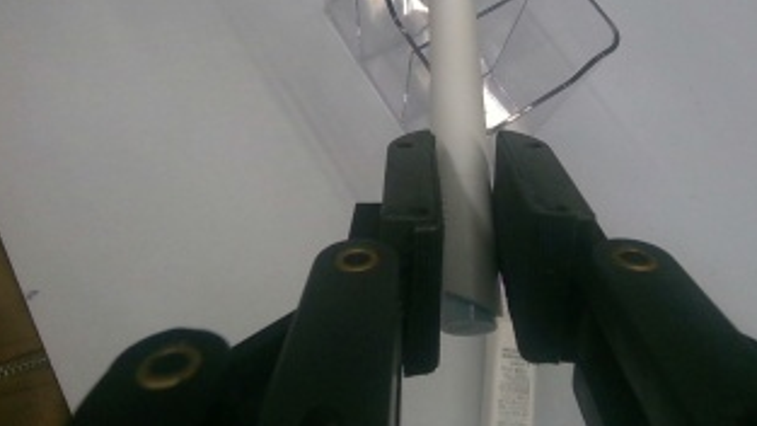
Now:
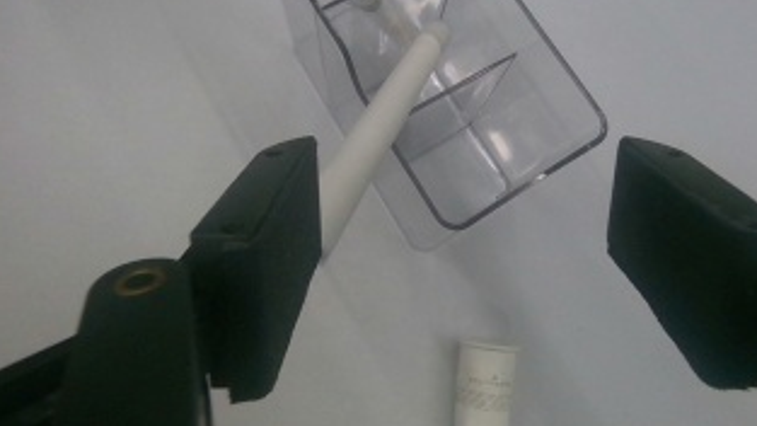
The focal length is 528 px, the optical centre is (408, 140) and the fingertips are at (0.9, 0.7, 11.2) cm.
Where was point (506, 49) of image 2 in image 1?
out of view
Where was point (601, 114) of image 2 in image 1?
[613, 28]
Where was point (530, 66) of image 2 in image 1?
out of view
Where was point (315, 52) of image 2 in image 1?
[350, 5]
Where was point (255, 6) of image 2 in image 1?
out of view
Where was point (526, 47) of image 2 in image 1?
out of view
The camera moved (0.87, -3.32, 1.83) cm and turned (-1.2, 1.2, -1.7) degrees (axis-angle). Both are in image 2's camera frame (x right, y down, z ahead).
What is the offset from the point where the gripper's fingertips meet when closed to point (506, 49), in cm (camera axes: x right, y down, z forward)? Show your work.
In image 1: out of view, so can't triangulate
Estimated depth ≈ 19.4 cm
Right of the camera = (x - centre x) × depth / focal length = (506 - 408) × 19.4 / 528 = 3.6 cm
Down from the camera = (y - centre y) × depth / focal length = (49 - 140) × 19.4 / 528 = -3.3 cm
Offset = (right, down, depth) - fingertips = (3.6, -3.3, 19.4) - (0.9, 0.7, 11.2) = (2.7, -4.0, 8.2) cm
Would closing now pinch that exact spot? no
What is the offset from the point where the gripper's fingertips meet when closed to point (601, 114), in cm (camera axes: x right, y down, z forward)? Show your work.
In image 1: (613, 28)
Lens distortion: small
Without the rotation = (613, 28) rotated by (1.2, -1.2, 1.7) degrees = (605, 23)
Shift in y = 23 - 114 = -91 px
Pixels from centre = 23 - 140 = -117 px
Depth = (focal length × move down - pixels from centre × move ahead) / shift = (528 × (-3.32) - (-117) × 1.83) / (-91) = (-1752.96 - (-214.11)) / (-91) = -1538.85 / (-91) = 16.9 cm
Right of the camera = (x - centre x) × depth / focal length = (601 - 408) × 16.9 / 528 = 6.2 cm
Down from the camera = (y - centre y) × depth / focal length = (114 - 140) × 16.9 / 528 = -0.8 cm
Offset = (right, down, depth) - fingertips = (6.2, -0.8, 16.9) - (0.9, 0.7, 11.2) = (5.3, -1.5, 5.7) cm
Would closing now pinch that exact spot? no
